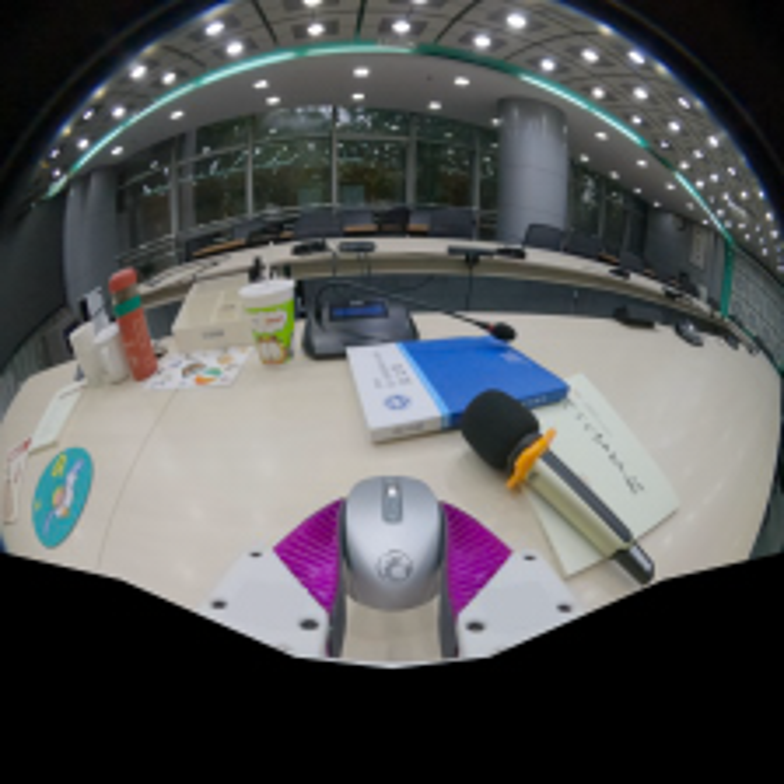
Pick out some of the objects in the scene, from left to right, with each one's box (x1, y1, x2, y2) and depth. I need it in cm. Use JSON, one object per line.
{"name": "sticker sheet", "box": [144, 346, 252, 388], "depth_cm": 48.9}
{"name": "beige box", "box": [172, 273, 252, 354], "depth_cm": 55.4}
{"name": "green and white cup", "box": [238, 280, 294, 364], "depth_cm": 42.3}
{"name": "black conference microphone", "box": [312, 280, 518, 343], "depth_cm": 49.9}
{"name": "blue and white book", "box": [346, 336, 567, 441], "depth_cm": 40.2}
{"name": "black conference microphone", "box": [462, 392, 654, 584], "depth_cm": 27.9}

